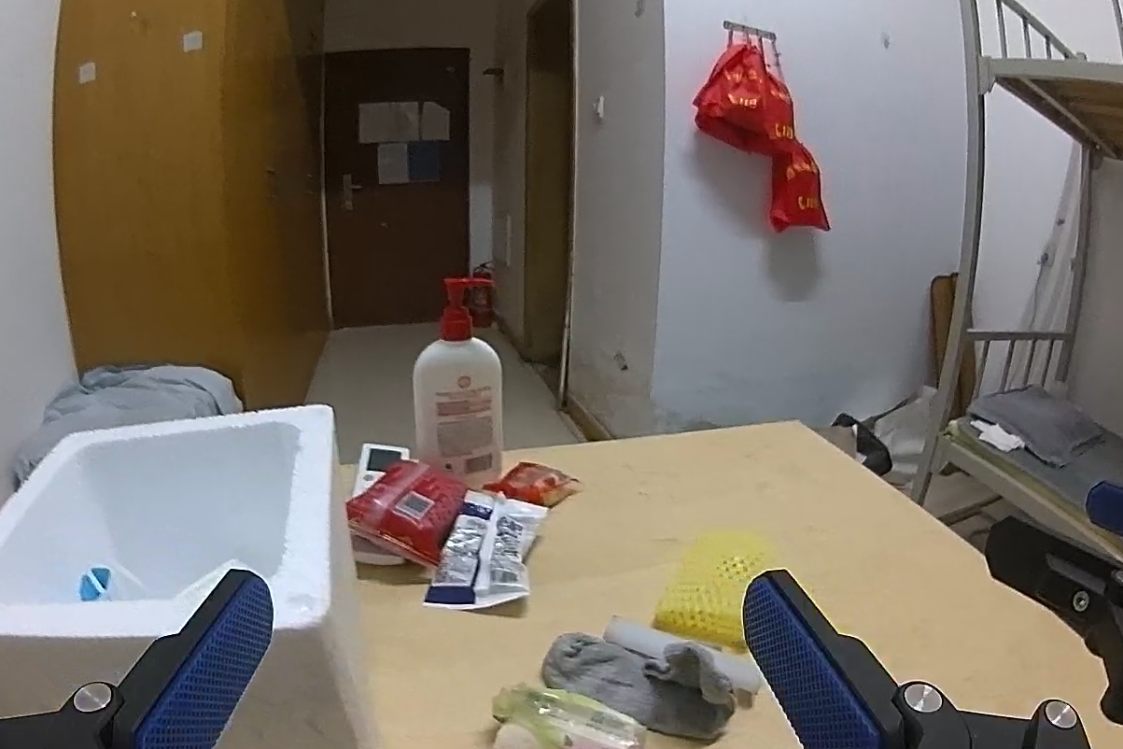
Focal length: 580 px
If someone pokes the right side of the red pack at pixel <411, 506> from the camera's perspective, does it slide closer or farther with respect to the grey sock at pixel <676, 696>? farther
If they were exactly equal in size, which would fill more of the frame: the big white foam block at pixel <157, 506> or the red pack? the big white foam block
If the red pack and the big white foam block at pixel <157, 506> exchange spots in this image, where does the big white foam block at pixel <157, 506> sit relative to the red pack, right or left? right
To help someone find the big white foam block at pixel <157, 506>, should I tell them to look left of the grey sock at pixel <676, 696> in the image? yes
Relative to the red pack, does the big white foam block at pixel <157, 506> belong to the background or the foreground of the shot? the foreground
